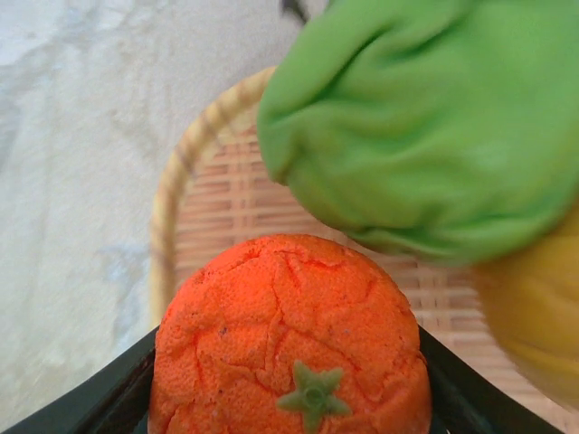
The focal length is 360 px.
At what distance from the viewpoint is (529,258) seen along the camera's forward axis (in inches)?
3.02

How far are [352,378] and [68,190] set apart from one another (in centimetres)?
16.6

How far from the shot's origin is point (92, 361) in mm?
160

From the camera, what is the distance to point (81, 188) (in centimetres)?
17.1

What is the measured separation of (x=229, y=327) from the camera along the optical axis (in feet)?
0.22

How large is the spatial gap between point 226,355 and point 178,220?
0.08 m

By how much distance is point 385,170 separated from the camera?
0.07 meters

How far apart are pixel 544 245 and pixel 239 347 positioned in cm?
6.5

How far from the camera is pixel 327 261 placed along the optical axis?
7.4 cm

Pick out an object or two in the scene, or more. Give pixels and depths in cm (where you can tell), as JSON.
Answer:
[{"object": "tray", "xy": [204, 203], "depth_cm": 13.1}, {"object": "orange toy fruit", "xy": [289, 317], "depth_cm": 6.6}, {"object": "green fruit", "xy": [425, 117], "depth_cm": 6.0}, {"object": "yellow fruit", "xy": [534, 317]}]

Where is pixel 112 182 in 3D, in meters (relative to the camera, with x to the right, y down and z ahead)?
(-0.082, -0.015, 0.166)

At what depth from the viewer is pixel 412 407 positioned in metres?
0.07

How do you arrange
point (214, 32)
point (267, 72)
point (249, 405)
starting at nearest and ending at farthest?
point (249, 405) → point (267, 72) → point (214, 32)

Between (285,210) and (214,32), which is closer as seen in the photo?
(285,210)

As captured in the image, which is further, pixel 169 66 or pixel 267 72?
pixel 169 66

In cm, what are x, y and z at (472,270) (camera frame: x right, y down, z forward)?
(5.9, 1.8, 11.3)

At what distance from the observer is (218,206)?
131 mm

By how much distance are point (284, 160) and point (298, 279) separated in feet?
0.09
